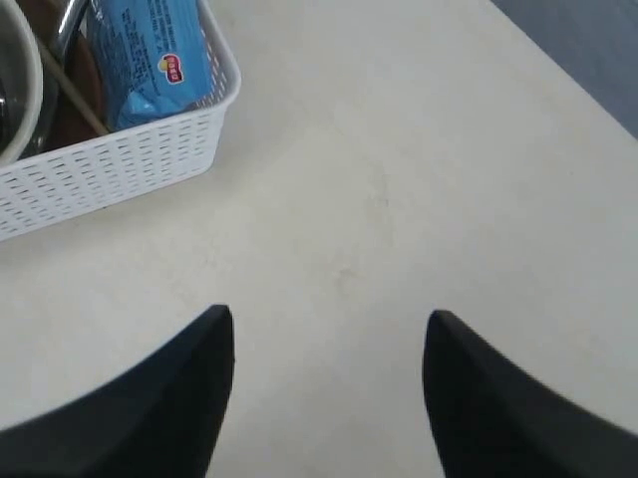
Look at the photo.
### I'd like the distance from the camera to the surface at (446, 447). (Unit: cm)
The surface at (446, 447) has a depth from the camera of 10.3 centimetres.

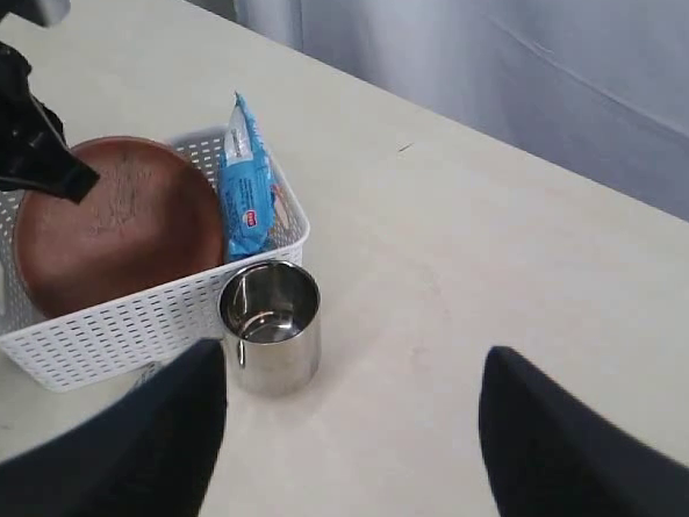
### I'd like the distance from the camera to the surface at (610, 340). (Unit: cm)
The surface at (610, 340) has a depth from the camera of 45.5 centimetres.

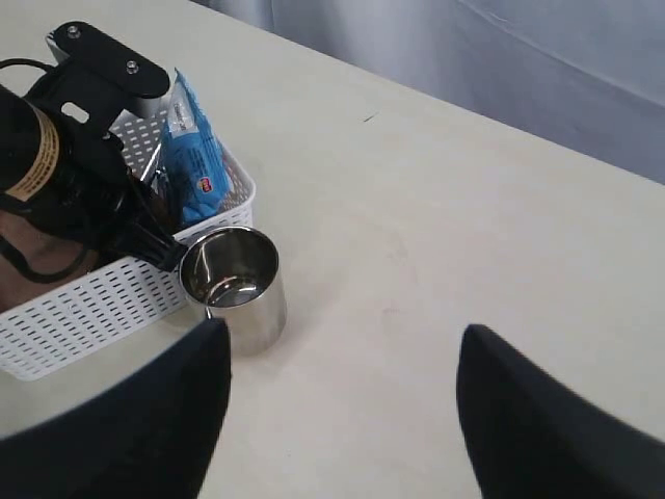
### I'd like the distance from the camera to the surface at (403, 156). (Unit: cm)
The surface at (403, 156) has a depth from the camera of 52.0 centimetres.

